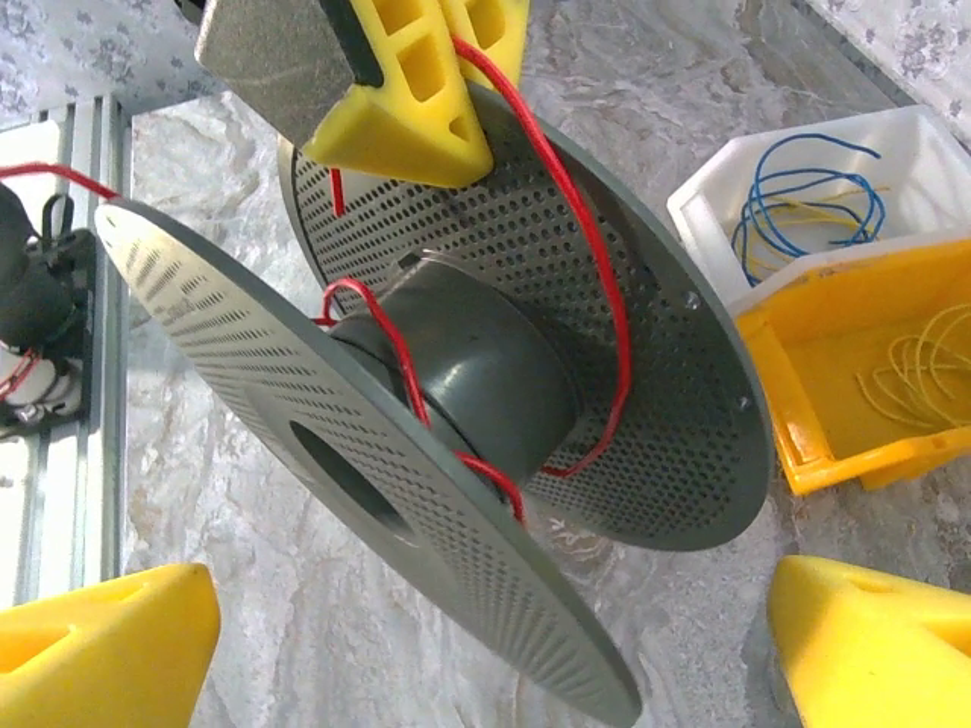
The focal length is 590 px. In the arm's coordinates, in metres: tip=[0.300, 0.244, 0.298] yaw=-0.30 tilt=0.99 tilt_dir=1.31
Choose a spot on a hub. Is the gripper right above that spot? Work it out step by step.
Hub: at (486, 381)
Spot straight below the gripper: (506, 632)
Error right in the picture ≈ -0.004 m
Error up in the picture ≈ 0.061 m
Picture right, in the arm's axes = (cos(yaw), sin(yaw)) = (cos(-0.30), sin(-0.30)) = (0.955, -0.296)
Picture up, in the arm's axes = (-sin(yaw), cos(yaw)) = (0.296, 0.955)
Move = error right * picture right + error up * picture up = -0.004 * (0.955, -0.296) + 0.061 * (0.296, 0.955) = (0.014, 0.059) m
Target = tip + move = (0.300, 0.244) + (0.014, 0.059) = (0.314, 0.303) m
Length of the move = sqrt(0.014^2 + 0.059^2) = 0.061 m
Lined up (within 0.02 m)? 0.061 >= 0.02, so no
